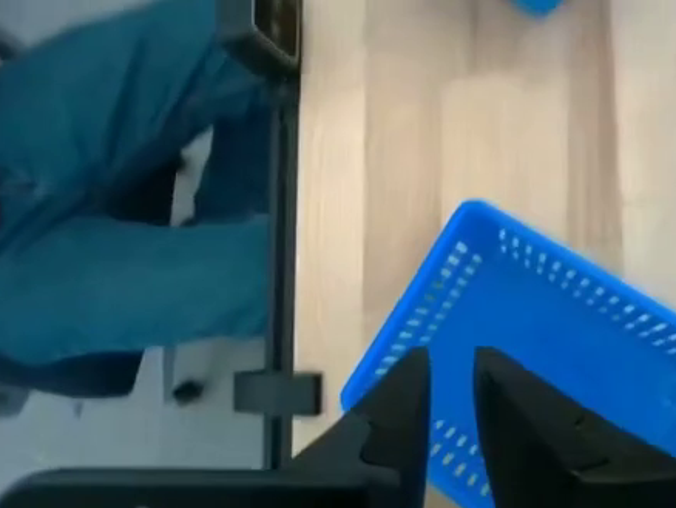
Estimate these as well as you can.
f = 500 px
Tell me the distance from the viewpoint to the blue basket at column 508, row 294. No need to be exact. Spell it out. Twenty-six centimetres.
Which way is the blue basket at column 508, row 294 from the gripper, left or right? Right.
